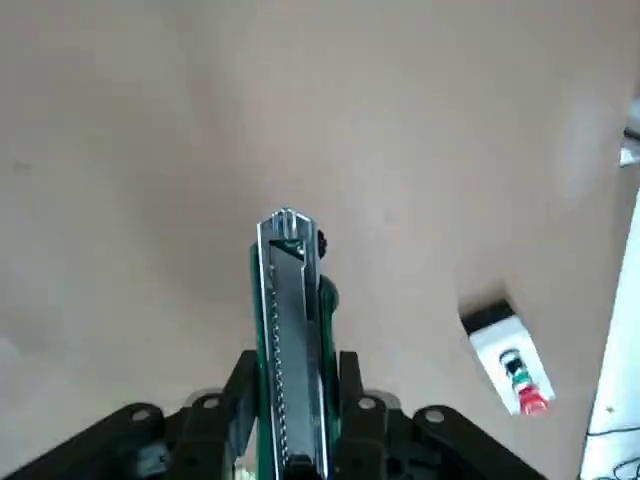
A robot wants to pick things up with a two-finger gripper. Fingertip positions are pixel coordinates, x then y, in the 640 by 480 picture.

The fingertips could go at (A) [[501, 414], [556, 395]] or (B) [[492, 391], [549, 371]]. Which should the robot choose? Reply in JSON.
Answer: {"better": "B", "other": "slips"}

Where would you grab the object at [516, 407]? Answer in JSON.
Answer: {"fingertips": [[482, 378], [542, 353]]}

